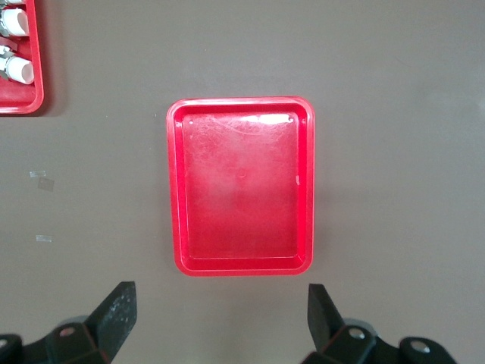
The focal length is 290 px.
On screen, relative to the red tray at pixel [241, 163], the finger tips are lower.
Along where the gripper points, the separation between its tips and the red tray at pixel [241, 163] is 41.0 cm.
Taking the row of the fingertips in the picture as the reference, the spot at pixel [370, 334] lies below it.
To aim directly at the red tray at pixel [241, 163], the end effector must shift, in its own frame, up.
